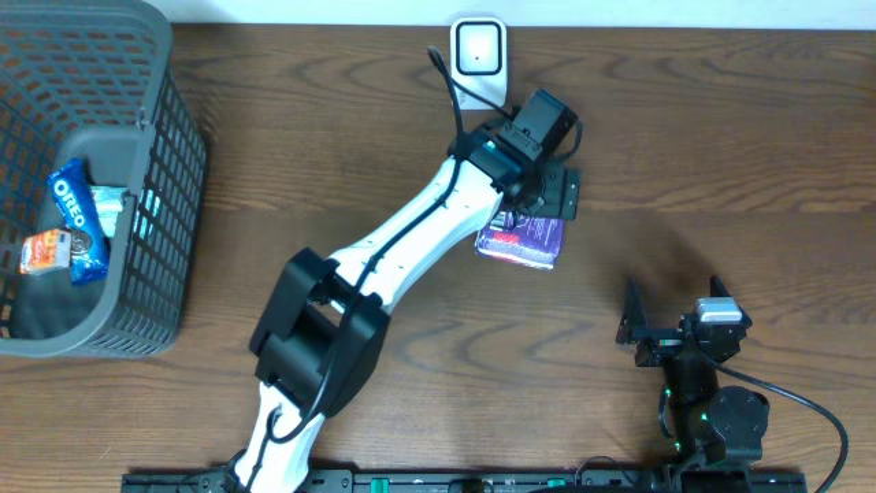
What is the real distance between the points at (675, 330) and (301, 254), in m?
0.438
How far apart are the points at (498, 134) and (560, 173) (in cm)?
13.4
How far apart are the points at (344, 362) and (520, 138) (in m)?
0.304
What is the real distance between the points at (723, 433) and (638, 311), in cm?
17.0
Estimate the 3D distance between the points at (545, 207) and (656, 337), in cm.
19.6
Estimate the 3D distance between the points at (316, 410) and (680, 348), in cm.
41.0
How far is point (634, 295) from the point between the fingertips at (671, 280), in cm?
6.2
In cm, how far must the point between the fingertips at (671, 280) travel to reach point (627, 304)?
6.3
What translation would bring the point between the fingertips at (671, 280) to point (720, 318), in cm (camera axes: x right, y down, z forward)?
5.7, 4.6, -0.7
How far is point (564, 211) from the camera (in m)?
0.768
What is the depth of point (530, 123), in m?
0.642
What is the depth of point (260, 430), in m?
0.590
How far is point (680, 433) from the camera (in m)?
0.676
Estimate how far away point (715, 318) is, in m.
0.758
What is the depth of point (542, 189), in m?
0.745
